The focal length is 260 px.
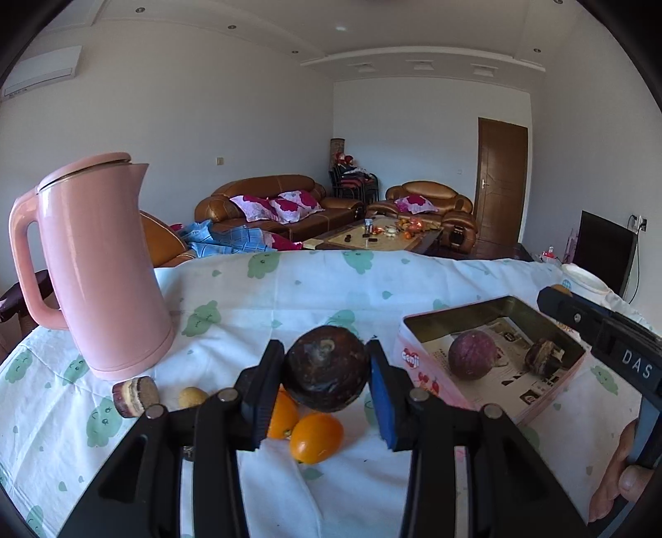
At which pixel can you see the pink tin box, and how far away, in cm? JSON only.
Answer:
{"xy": [495, 360], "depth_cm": 19.1}

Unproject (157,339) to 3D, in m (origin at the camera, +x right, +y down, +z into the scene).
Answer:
(-0.190, 0.064, 0.240)

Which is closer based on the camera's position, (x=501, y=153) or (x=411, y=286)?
(x=411, y=286)

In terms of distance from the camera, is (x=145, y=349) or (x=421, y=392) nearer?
(x=421, y=392)

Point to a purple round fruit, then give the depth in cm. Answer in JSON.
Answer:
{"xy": [473, 355], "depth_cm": 19.5}

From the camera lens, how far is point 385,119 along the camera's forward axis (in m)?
3.643

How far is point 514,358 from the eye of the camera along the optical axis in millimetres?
233

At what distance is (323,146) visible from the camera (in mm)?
3984

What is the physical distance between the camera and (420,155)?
362.2 centimetres

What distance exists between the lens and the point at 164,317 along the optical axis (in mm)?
262

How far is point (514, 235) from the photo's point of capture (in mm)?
3338

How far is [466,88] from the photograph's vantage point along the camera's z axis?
2.737 metres

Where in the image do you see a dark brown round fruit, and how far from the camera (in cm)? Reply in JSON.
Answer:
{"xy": [327, 368], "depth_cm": 10.0}

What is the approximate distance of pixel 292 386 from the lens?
0.103 metres

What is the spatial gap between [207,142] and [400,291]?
9.180 feet

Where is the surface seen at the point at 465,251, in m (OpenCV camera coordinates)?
(1.813, -0.407, 2.869)

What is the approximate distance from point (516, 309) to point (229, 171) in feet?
9.868

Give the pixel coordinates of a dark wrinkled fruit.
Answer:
(543,356)

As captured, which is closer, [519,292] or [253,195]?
[519,292]

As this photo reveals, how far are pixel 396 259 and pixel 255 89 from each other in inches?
134.56

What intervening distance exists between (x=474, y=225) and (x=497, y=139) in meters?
1.804

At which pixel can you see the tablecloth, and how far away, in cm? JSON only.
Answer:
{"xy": [372, 286], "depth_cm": 33.6}

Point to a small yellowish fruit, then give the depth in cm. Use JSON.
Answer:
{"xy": [191, 396], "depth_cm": 17.5}
